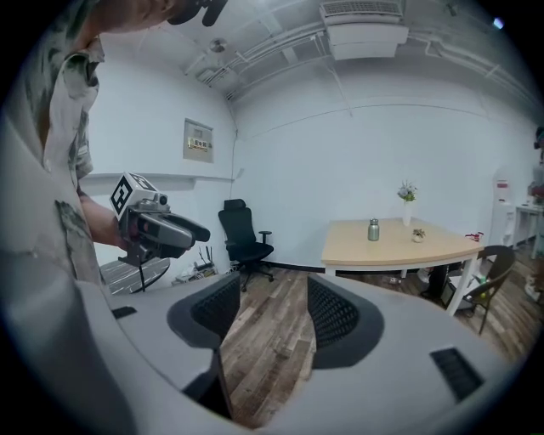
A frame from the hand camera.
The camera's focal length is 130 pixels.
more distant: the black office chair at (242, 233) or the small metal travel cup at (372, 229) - the black office chair
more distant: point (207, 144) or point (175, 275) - point (207, 144)
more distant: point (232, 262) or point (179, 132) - point (232, 262)
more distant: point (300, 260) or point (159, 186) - point (300, 260)
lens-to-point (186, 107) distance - 127 centimetres
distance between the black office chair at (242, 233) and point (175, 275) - 110 centimetres
